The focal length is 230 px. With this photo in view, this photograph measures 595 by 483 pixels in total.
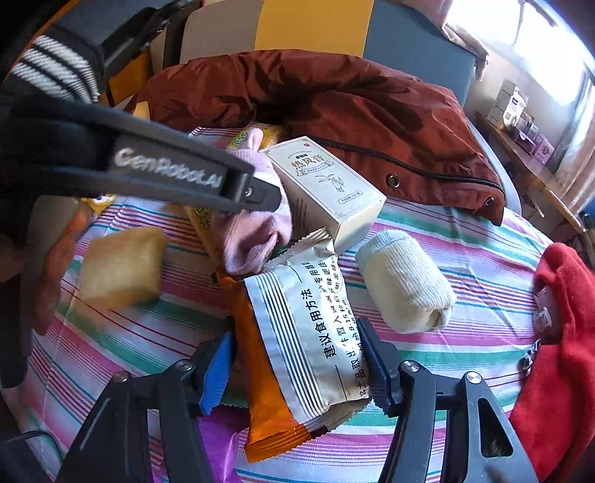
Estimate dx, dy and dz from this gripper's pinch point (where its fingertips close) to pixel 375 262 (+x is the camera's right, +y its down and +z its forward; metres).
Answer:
(0.051, -0.035, 0.015)

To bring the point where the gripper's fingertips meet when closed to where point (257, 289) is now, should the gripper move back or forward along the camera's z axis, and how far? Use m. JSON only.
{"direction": "back", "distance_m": 0.026}

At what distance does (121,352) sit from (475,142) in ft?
1.43

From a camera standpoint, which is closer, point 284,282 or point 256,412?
point 256,412

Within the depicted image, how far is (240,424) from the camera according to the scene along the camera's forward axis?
0.10 metres

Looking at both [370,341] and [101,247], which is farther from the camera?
[101,247]

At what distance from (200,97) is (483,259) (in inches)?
15.46

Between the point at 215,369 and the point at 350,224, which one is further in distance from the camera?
the point at 350,224

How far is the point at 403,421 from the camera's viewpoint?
4.9cm

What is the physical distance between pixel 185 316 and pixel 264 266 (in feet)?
0.25

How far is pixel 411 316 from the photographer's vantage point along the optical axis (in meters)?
0.12

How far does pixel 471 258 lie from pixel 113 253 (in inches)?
12.68

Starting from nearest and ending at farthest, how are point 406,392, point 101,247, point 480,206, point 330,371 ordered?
point 406,392 < point 330,371 < point 101,247 < point 480,206

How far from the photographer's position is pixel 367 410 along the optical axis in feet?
0.40

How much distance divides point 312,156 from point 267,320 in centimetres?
13.5

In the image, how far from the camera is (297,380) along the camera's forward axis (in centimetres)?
8.3

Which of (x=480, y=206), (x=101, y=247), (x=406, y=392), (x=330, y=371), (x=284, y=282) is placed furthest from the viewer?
(x=480, y=206)

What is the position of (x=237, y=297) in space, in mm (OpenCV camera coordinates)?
(-28, 18, 106)

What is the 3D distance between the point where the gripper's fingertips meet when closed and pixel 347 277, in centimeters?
6.2

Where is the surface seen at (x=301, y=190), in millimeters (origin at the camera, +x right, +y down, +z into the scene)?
(3, -47, 148)

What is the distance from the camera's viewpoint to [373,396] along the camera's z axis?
78 millimetres

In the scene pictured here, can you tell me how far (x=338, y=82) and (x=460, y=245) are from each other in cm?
23.4

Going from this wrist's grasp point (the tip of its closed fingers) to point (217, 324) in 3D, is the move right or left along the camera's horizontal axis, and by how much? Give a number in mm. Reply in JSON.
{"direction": "left", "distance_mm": 55}

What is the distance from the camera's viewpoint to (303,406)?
0.08 meters

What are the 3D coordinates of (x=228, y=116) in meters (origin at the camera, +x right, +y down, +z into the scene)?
(-0.095, -0.199, 0.258)

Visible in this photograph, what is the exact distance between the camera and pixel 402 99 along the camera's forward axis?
0.605 ft

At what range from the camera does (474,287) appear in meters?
0.17
